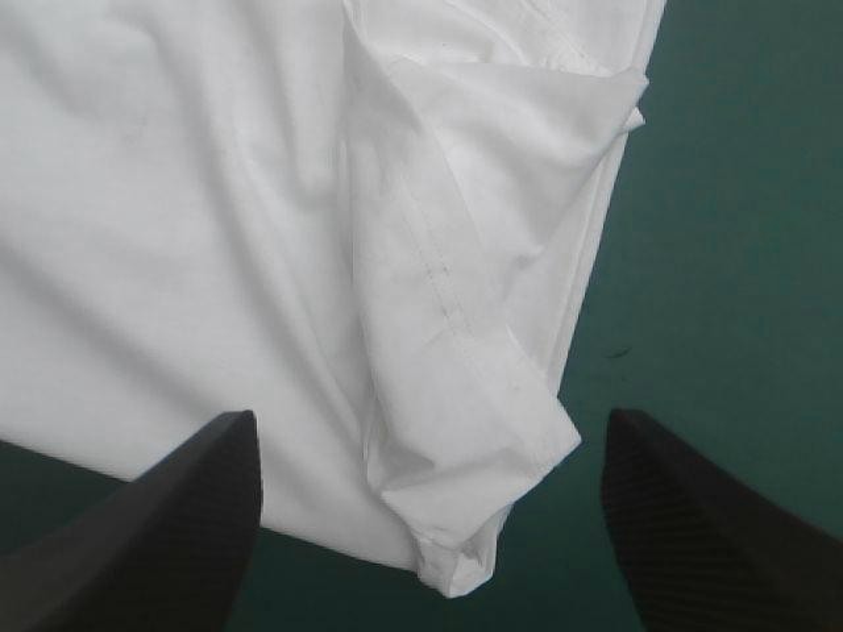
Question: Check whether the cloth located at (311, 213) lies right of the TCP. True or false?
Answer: false

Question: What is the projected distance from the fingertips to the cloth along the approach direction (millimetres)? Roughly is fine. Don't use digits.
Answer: one hundred forty-three millimetres

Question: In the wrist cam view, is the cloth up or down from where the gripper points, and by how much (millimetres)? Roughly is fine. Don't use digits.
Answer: up: ten millimetres

